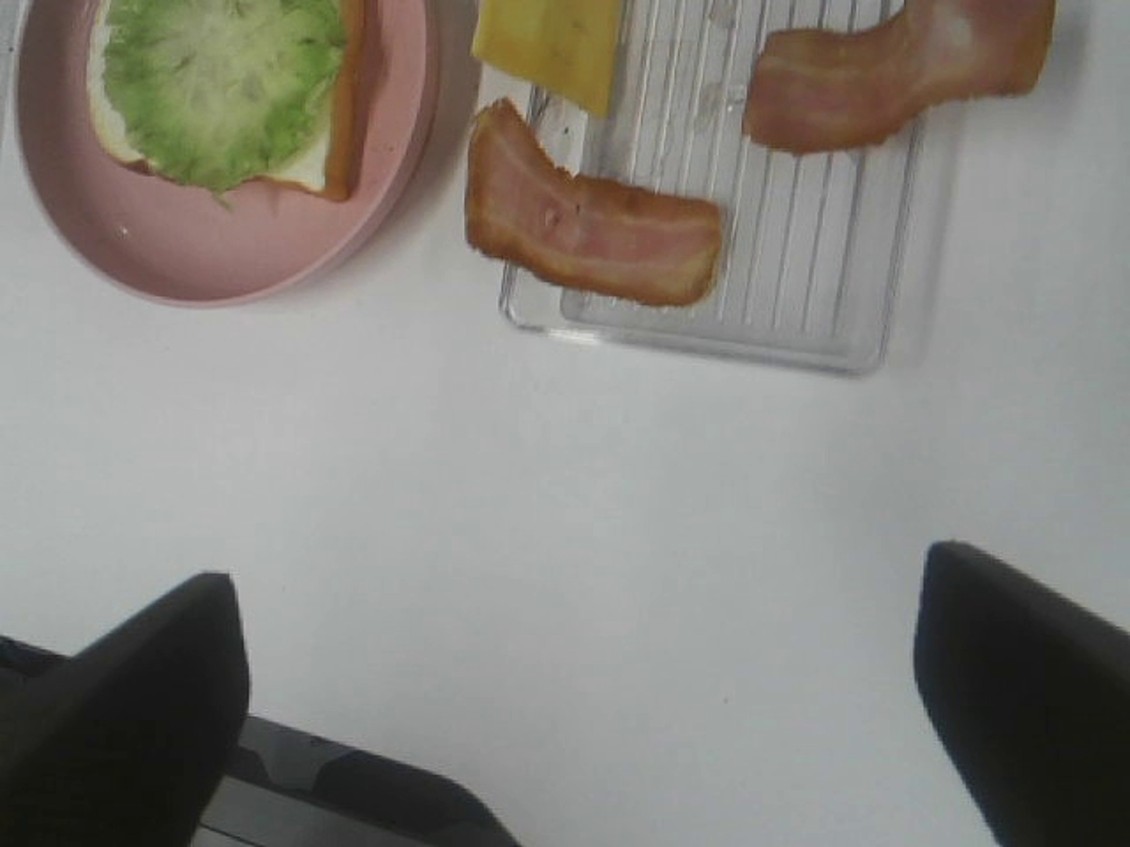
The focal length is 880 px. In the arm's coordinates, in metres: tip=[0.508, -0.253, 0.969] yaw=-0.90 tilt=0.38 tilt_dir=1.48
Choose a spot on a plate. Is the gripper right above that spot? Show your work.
Plate: pixel (163, 239)
Where the gripper would land: (718, 413)
Gap right in the image ≈ -0.254 m
Gap up in the image ≈ 0.070 m
Image right, in the arm's axes = (cos(yaw), sin(yaw)) = (cos(-0.90), sin(-0.90)) = (0.622, -0.783)
Image up, in the arm's axes = (-sin(yaw), cos(yaw)) = (0.783, 0.622)
Move = gap right × image right + gap up × image up = -0.254 × (0.622, -0.783) + 0.070 × (0.783, 0.622) = (-0.103, 0.242) m
New position = tip + move = (0.508, -0.253) + (-0.103, 0.242) = (0.405, -0.011) m
Length of the move = √((-0.103)² + 0.242²) = 0.263 m
Lined up (within 0.02 m)? 0.263 ≥ 0.02, so no
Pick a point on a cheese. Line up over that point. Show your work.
Cheese: pixel (548, 43)
Where the gripper would land: (718, 413)
Gap right in the image ≈ -0.059 m
Gap up in the image ≈ 0.132 m
Image right, in the arm's axes = (cos(yaw), sin(yaw)) = (cos(-0.90), sin(-0.90)) = (0.622, -0.783)
Image up, in the arm's axes = (-sin(yaw), cos(yaw)) = (0.783, 0.622)
Move = gap right × image right + gap up × image up = -0.059 × (0.622, -0.783) + 0.132 × (0.783, 0.622) = (0.067, 0.128) m
New position = tip + move = (0.508, -0.253) + (0.067, 0.128) = (0.575, -0.125) m
Length of the move = √(0.067² + 0.128²) = 0.144 m
Lined up before the move (within 0.02 m)? 0.144 ≥ 0.02, so no
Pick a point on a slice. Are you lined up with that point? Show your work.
Slice: pixel (602, 237)
Where the gripper would land: (718, 413)
Gap right in the image ≈ -0.046 m
Gap up in the image ≈ 0.068 m
Image right, in the arm's axes = (cos(yaw), sin(yaw)) = (cos(-0.90), sin(-0.90)) = (0.622, -0.783)
Image up, in the arm's axes = (-sin(yaw), cos(yaw)) = (0.783, 0.622)
Move = gap right × image right + gap up × image up = -0.046 × (0.622, -0.783) + 0.068 × (0.783, 0.622) = (0.025, 0.078) m
New position = tip + move = (0.508, -0.253) + (0.025, 0.078) = (0.533, -0.175) m
Length of the move = √(0.025² + 0.078²) = 0.082 m
Lined up (within 0.02 m)? 0.082 ≥ 0.02, so no
